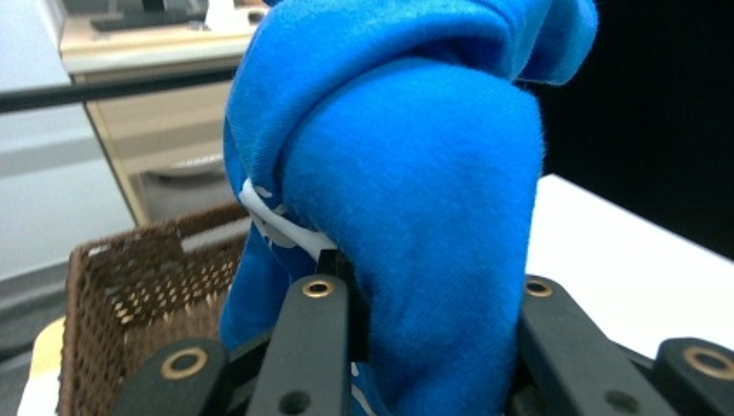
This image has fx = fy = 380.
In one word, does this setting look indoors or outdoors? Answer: Indoors
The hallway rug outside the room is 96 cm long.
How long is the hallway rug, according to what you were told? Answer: 96 cm
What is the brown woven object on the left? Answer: It is a basket.
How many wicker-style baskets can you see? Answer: You can see one wicker-style basket.
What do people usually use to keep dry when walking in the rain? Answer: An umbrella
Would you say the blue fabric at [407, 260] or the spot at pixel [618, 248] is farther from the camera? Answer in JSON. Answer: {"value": "spot at pixel [618, 248]"}
